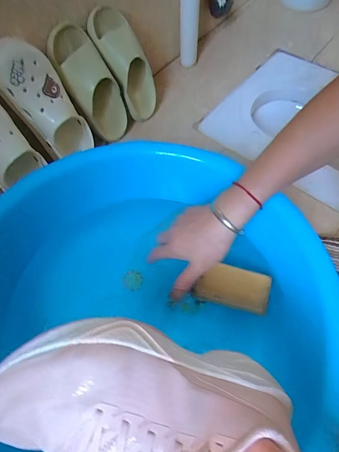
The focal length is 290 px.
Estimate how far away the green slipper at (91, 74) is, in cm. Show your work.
Edge pixels: (55, 26), (122, 137)
True size parallel to the image plane: about 27.0 cm
Size in pixels = sqrt((122 - 55)^2 + (137 - 26)^2) = 130 px
Distance = focal length * true size / size in pixels = 290 * 27.0 / 130 = 60.2 cm
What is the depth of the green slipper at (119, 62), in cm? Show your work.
Edge pixels: (95, 7), (152, 116)
True size parallel to the image plane: about 27.0 cm
Size in pixels = sqrt((152 - 95)^2 + (116 - 7)^2) = 123 px
Distance = focal length * true size / size in pixels = 290 * 27.0 / 123 = 63.7 cm
